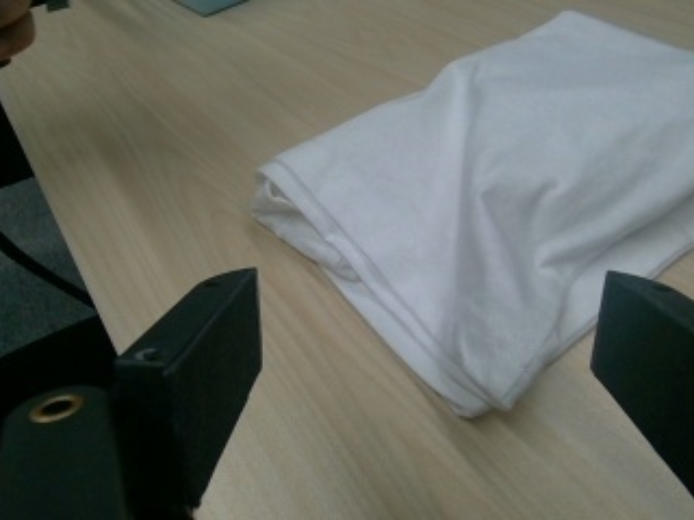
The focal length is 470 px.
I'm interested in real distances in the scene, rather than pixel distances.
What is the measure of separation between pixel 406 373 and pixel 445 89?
14.6cm

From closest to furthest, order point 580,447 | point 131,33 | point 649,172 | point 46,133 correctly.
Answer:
point 580,447 < point 649,172 < point 46,133 < point 131,33

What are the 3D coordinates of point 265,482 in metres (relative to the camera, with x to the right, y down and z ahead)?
(-0.026, 0.073, 0.155)

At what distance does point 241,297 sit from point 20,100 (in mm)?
381

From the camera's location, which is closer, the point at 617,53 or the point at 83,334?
the point at 617,53

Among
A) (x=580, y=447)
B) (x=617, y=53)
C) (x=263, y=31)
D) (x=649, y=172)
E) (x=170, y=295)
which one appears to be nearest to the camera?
(x=580, y=447)

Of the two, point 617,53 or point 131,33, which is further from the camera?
point 131,33

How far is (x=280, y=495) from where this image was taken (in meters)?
0.151

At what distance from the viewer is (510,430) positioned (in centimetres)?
15.2

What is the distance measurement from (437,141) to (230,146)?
5.18 inches

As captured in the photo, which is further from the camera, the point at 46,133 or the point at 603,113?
the point at 46,133

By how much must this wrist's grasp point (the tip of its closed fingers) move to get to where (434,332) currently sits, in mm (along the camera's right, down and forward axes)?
(16, 18, 62)

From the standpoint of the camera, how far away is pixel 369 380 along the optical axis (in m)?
0.172

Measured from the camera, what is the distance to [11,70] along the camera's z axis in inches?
16.26

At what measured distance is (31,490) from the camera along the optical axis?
5.0 cm

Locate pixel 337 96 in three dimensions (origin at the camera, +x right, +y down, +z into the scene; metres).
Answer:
(-0.006, -0.107, 0.308)

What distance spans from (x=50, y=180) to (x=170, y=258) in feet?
0.392

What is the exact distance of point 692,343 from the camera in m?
0.070

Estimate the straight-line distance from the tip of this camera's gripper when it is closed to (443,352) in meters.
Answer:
0.062

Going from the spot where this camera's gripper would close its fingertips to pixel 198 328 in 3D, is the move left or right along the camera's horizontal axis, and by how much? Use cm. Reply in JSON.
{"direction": "left", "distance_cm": 4.0}

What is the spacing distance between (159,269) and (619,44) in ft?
0.861

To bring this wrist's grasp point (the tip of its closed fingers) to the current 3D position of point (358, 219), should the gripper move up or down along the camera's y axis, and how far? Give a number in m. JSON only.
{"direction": "up", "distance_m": 0.026}

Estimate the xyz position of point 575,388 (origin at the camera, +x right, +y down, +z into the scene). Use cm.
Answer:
(7.9, 4.5, 15.7)

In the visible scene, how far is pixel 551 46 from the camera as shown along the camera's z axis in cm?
24.6

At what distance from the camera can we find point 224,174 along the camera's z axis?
0.270 metres

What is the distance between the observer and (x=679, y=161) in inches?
7.01

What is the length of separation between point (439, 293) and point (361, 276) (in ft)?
0.107
